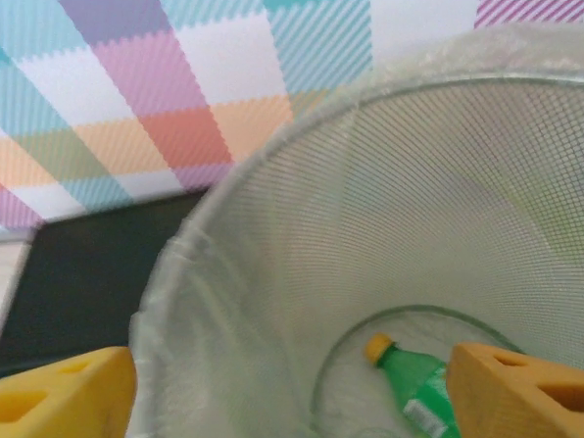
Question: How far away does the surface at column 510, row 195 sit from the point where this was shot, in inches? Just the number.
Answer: 9.6

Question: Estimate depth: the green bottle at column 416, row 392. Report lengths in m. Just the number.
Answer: 0.329

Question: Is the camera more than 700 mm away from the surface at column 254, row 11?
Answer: no

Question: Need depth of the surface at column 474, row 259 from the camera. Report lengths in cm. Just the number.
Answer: 29.3

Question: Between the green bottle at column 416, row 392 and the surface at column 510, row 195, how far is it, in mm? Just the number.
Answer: 187

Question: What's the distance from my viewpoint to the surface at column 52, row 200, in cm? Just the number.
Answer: 56.8

